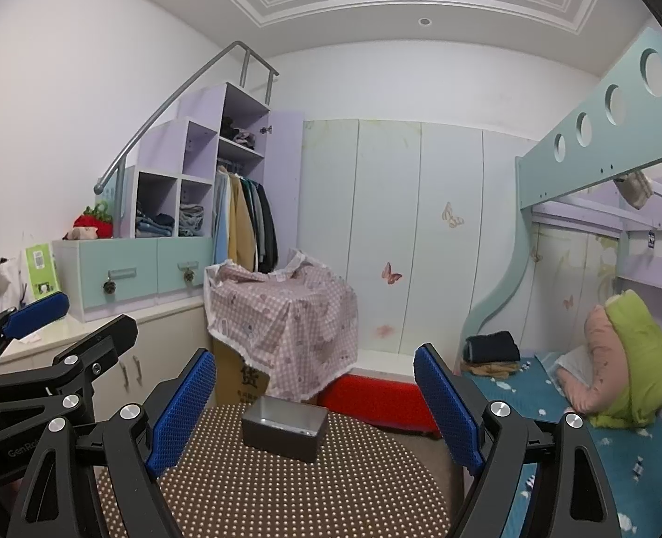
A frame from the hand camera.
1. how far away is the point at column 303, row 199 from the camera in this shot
187.4 cm.
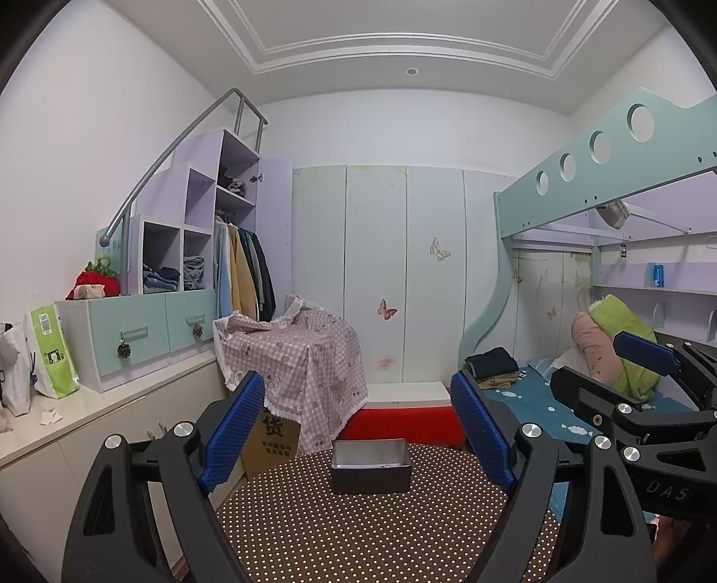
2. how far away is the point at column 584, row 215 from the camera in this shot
161.4 cm.
